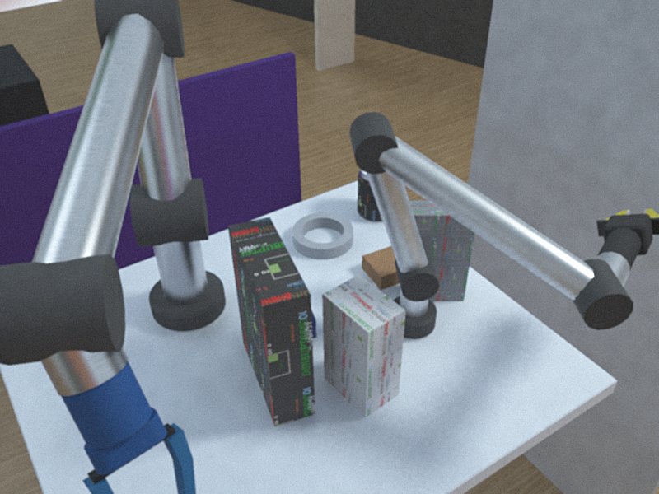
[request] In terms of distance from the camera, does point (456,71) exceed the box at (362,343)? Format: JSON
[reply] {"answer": true}
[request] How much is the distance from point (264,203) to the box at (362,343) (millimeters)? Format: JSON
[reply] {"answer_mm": 834}
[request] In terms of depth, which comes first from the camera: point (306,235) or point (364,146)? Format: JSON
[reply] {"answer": "point (364,146)"}
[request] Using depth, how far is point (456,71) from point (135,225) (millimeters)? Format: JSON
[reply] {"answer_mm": 3185}
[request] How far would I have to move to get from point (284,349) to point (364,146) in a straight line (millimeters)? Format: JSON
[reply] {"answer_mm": 263}
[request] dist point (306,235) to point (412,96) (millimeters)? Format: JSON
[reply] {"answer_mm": 2482}
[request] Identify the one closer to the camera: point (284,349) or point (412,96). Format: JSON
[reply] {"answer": "point (284,349)"}
